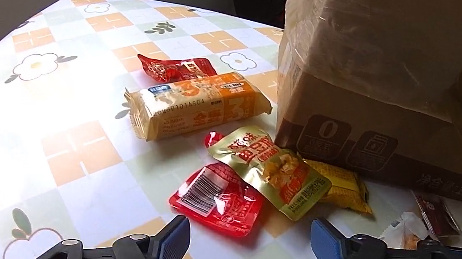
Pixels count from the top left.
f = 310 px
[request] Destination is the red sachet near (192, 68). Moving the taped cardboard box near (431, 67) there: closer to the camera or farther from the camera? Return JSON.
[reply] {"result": "farther"}
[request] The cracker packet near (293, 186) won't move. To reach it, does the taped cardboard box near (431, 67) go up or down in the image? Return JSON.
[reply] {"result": "down"}
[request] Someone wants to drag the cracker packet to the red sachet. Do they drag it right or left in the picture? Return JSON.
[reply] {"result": "left"}
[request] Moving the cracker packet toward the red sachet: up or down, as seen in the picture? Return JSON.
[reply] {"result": "up"}
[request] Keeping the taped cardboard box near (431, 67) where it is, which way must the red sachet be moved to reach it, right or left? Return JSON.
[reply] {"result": "right"}
